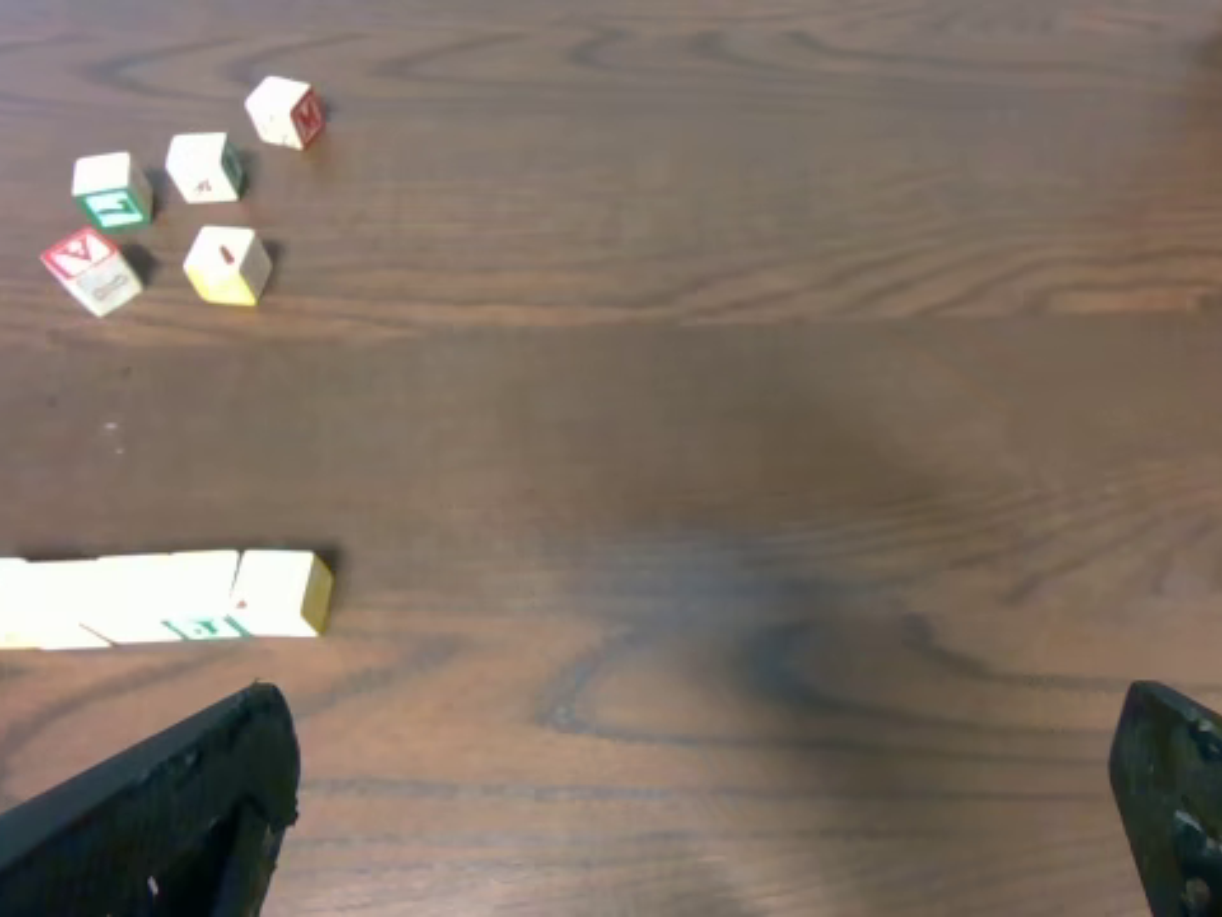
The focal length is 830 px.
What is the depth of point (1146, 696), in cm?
9.0
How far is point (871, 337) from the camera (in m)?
0.480
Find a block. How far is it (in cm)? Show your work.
Position in the image: (90, 266)
Opposite edges: (71, 293), (116, 248)
Size in pixels = sqrt((116 - 71)^2 + (293 - 248)^2) = 64 px
Real size: about 3.4 cm
Depth = focal length * real size / size in pixels = 830 * 3.4 / 64 = 44.1 cm
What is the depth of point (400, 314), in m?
0.473
